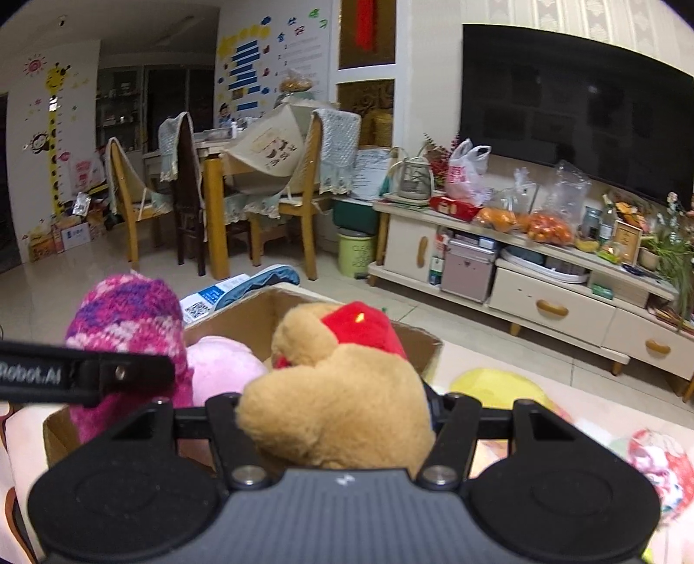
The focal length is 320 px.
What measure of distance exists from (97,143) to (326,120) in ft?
10.16

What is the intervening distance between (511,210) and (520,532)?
118.6cm

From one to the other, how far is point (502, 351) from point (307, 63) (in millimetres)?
1870

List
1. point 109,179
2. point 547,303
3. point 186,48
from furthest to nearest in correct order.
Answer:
point 186,48, point 109,179, point 547,303

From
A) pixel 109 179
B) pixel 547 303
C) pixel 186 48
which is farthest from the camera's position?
pixel 186 48

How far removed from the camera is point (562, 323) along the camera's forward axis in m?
1.00

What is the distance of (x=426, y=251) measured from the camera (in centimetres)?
126.9

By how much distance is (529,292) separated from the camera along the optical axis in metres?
1.05

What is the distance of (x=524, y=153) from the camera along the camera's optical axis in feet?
3.53

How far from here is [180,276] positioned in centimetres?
151.1

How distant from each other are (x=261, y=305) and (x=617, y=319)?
3.904 ft

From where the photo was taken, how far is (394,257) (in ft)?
4.51

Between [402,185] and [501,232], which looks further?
[402,185]

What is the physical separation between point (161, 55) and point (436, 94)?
348.1 centimetres

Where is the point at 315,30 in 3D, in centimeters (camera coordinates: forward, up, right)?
(142.1, 164.6, -20.1)

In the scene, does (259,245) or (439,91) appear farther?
(259,245)

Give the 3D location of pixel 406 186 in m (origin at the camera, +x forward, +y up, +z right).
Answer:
(1.337, 0.511, 0.256)

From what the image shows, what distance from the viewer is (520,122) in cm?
103.1

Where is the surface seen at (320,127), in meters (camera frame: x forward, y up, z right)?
(1.198, 0.727, -0.115)

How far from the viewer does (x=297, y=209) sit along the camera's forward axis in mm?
1419

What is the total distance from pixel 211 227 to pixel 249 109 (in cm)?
117.6

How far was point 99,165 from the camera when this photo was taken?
2.06 metres
